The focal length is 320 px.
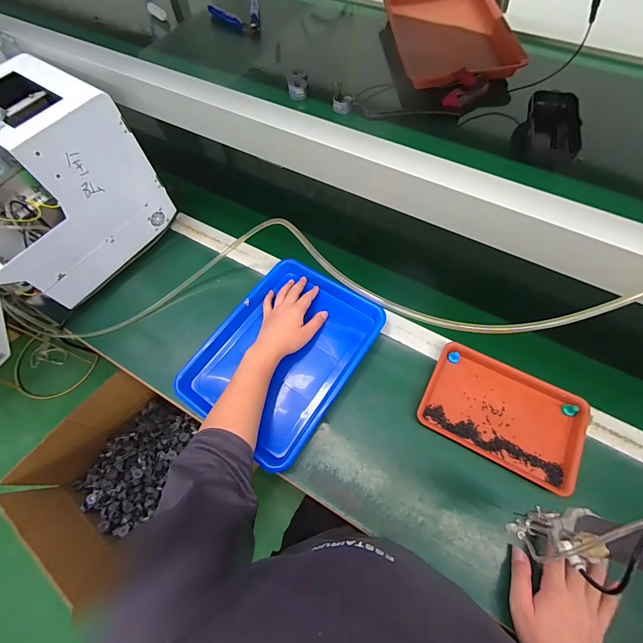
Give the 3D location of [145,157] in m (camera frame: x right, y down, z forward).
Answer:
(-0.331, -0.309, 0.609)

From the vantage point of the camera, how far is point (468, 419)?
538 mm

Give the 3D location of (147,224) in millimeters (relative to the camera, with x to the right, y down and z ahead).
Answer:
(-369, -207, 689)

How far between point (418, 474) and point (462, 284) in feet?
1.498

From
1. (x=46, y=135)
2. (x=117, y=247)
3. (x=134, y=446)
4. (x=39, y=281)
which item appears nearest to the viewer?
(x=46, y=135)

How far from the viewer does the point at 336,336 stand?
1.985ft

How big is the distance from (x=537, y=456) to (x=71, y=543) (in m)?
1.361

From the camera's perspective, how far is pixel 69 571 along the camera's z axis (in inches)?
41.85

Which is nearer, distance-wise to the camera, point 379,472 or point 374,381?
point 379,472

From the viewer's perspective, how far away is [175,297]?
0.678 metres

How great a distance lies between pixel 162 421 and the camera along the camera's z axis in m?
1.108

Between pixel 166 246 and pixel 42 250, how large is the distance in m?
0.223

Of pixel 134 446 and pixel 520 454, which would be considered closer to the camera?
pixel 520 454

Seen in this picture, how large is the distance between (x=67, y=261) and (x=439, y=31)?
734 millimetres

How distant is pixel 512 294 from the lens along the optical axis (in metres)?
0.714

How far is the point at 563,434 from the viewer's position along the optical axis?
518mm

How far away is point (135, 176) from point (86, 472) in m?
0.965

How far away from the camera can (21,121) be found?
0.487 metres

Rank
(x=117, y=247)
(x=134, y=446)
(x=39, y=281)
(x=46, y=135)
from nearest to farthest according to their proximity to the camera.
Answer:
(x=46, y=135), (x=39, y=281), (x=117, y=247), (x=134, y=446)

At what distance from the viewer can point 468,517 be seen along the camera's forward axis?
48.0 centimetres

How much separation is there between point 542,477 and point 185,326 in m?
0.696

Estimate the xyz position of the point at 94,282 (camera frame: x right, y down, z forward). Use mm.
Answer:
(-459, -79, 656)

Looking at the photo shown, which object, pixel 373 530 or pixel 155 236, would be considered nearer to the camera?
pixel 373 530
